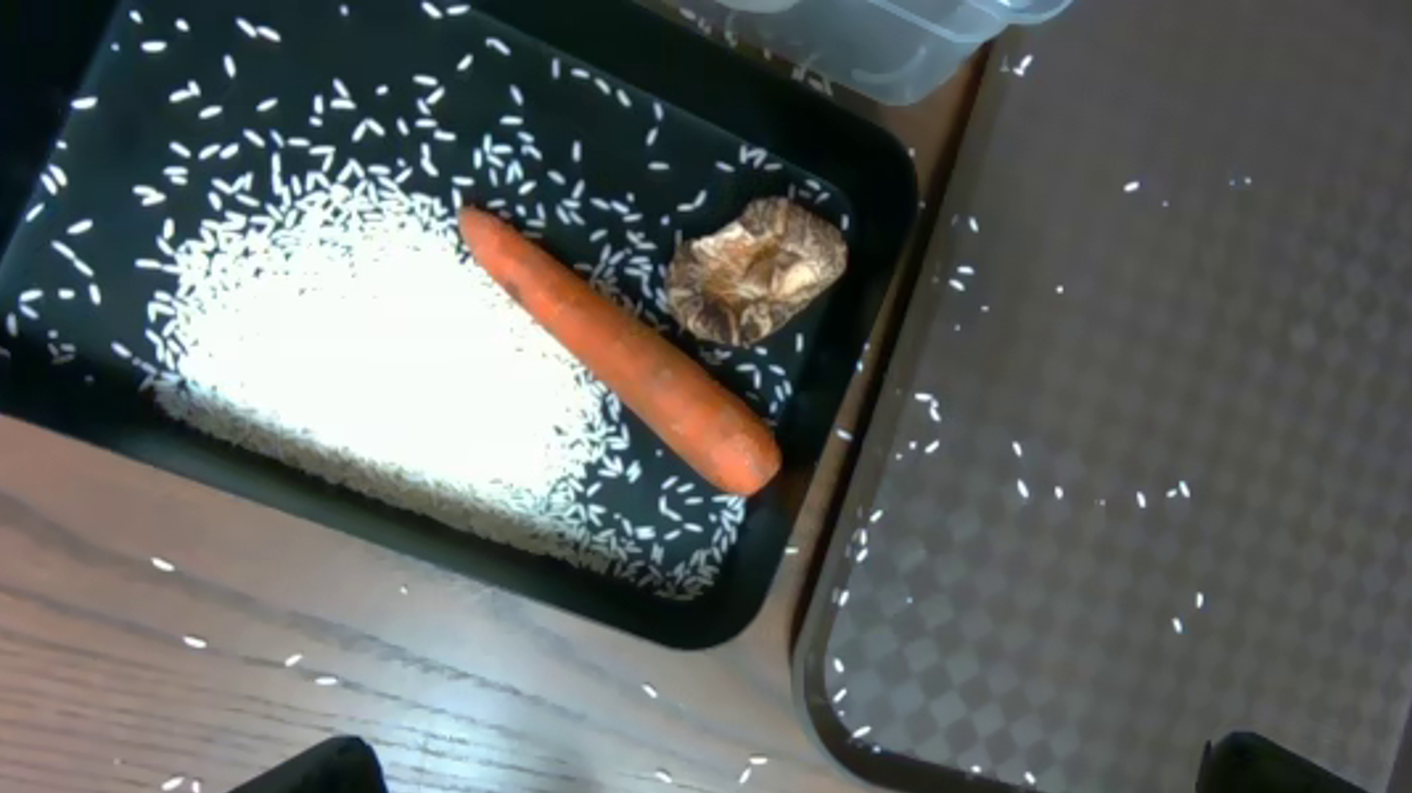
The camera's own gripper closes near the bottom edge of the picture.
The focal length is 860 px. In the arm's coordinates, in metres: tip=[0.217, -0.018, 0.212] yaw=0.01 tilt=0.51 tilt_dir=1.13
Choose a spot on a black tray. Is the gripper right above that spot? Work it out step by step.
Black tray: at (33, 51)
Spot straight below the gripper: (646, 571)
Gap right in the image ≈ -0.183 m
Gap up in the image ≈ 0.160 m
Image right, in the arm's axes = (cos(yaw), sin(yaw)) = (cos(0.01), sin(0.01)) = (1.000, 0.010)
Image up, in the arm's axes = (-sin(yaw), cos(yaw)) = (-0.010, 1.000)
Move = gap right · image right + gap up · image up = -0.183 · (1.000, 0.010) + 0.160 · (-0.010, 1.000) = (-0.185, 0.158) m
Goal = tip + move = (0.217, -0.018) + (-0.185, 0.158) = (0.032, 0.140) m
Length of the move = √((-0.185)² + 0.158²) = 0.243 m
Lined up (within 0.02 m)? 0.243 ≥ 0.02, so no
